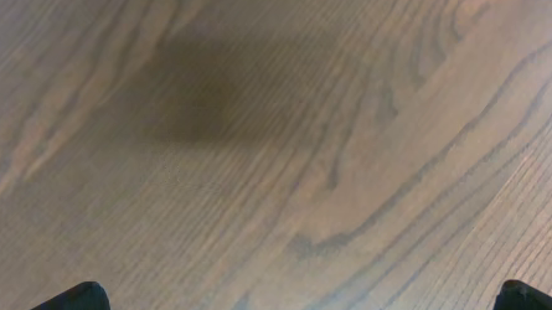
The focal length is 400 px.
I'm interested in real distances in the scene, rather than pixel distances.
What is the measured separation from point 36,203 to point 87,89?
9.6 cm

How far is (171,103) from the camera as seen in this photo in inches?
12.74

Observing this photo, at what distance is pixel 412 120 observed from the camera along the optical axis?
1.035 feet

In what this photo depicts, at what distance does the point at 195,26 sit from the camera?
338 mm

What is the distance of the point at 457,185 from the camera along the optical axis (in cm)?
30.3

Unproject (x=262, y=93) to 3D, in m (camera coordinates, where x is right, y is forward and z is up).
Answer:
(-0.010, 0.324, 0.049)

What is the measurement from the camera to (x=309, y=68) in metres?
0.328

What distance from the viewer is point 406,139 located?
312mm

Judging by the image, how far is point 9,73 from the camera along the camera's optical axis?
33.3 centimetres

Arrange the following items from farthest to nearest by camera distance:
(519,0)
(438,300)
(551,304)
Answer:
(519,0)
(438,300)
(551,304)

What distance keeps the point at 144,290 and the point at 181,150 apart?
0.348ft

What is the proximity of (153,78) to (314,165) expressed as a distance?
0.481ft

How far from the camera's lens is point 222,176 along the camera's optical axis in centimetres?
30.9

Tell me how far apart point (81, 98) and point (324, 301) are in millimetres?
245

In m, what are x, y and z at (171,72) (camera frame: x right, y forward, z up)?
(-0.083, 0.330, 0.066)

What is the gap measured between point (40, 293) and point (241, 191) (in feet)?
0.528

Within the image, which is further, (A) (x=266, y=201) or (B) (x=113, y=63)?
(B) (x=113, y=63)

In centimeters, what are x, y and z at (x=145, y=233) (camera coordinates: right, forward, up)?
(-9.6, 30.1, -5.8)

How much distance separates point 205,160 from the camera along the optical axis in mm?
312

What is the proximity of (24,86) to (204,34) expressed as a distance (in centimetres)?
14.9

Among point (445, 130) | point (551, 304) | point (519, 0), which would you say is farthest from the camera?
point (519, 0)

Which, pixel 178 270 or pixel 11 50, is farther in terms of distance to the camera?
pixel 11 50

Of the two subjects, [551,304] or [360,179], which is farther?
[360,179]
